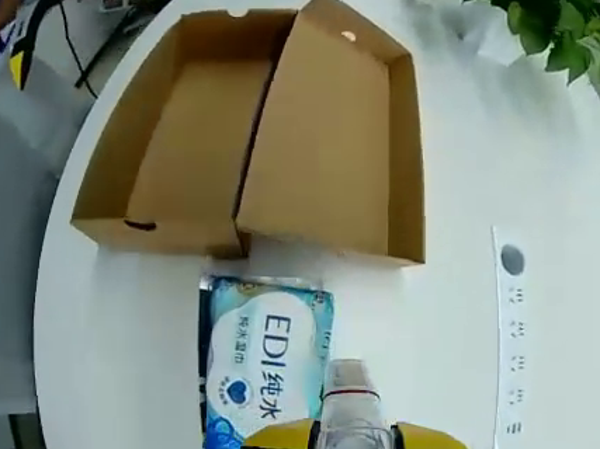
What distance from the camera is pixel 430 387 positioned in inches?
9.54

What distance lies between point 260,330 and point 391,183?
0.200 m

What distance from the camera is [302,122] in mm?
252

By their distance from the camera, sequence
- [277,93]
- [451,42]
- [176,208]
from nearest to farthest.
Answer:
[277,93] < [176,208] < [451,42]

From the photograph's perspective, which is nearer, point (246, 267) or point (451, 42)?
point (246, 267)

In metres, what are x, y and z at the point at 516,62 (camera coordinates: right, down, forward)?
(0.445, -0.404, 0.468)

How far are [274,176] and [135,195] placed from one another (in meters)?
0.180

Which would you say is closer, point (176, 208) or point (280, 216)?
point (280, 216)

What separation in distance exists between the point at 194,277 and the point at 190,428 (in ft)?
0.481

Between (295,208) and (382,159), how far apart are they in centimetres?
13.8

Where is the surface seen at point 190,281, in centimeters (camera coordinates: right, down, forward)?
(-10.7, 5.0, 27.0)

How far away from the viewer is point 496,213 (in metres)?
0.317

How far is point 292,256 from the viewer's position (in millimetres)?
282

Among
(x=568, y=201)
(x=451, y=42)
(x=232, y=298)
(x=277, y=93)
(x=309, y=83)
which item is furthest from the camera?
(x=451, y=42)

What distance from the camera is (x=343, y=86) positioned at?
0.301 metres

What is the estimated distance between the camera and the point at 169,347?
248 millimetres

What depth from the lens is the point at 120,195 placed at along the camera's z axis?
271mm

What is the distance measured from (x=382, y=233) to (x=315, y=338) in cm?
13.0

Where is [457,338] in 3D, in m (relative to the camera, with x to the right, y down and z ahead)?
(0.163, 0.116, 0.261)

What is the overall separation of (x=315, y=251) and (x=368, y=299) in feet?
0.227

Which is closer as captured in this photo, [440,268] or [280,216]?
[280,216]

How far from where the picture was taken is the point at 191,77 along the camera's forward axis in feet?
1.178

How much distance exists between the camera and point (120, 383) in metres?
0.231
